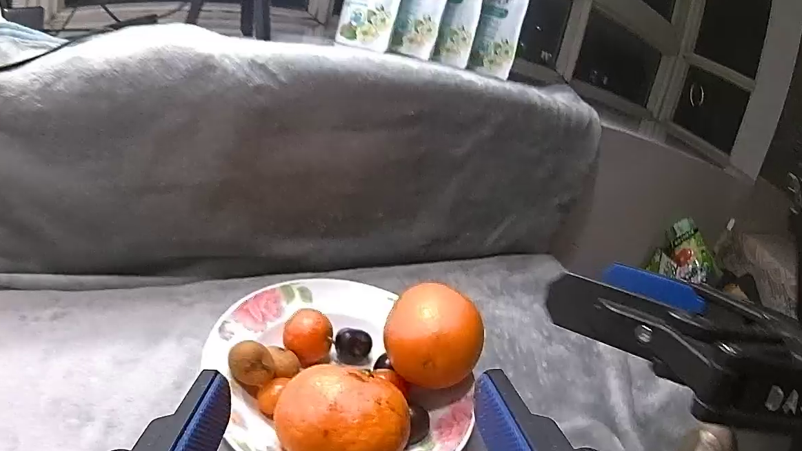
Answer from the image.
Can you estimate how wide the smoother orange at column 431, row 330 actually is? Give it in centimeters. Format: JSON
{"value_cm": 6.1}
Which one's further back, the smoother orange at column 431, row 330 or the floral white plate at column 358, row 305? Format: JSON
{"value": "floral white plate"}
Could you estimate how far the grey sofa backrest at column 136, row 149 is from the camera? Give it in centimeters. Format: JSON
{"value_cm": 27.0}
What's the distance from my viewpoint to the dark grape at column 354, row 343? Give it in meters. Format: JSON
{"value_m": 0.296}
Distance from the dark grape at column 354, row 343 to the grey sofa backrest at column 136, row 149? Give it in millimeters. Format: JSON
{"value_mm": 210}
